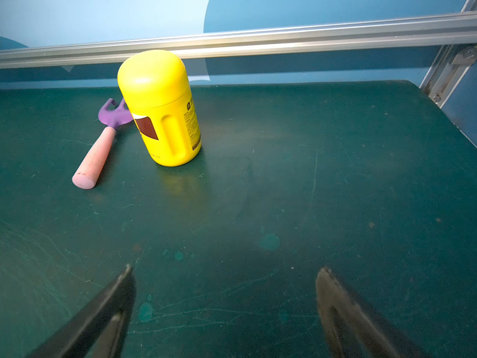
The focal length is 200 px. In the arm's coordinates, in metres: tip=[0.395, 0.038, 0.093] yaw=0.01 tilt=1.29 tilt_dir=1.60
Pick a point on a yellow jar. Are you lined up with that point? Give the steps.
Yellow jar: at (153, 76)
Going straight down, the gripper lands at: (232, 330)
Offset right in the picture ≈ -0.065 m
Offset up in the picture ≈ 0.169 m
Picture right, in the arm's axes = (cos(yaw), sin(yaw)) = (cos(0.01), sin(0.01)) = (1.000, 0.010)
Picture up, in the arm's axes = (-sin(yaw), cos(yaw)) = (-0.010, 1.000)
Move = offset right * picture right + offset up * picture up = -0.065 * (1.000, 0.010) + 0.169 * (-0.010, 1.000) = (-0.067, 0.168) m
New position = tip + move = (0.395, 0.038) + (-0.067, 0.168) = (0.328, 0.206) m
Distance to move = sqrt((-0.067)^2 + 0.168^2) = 0.181 m
Lined up (within 0.02 m)? 0.181 >= 0.02, so no
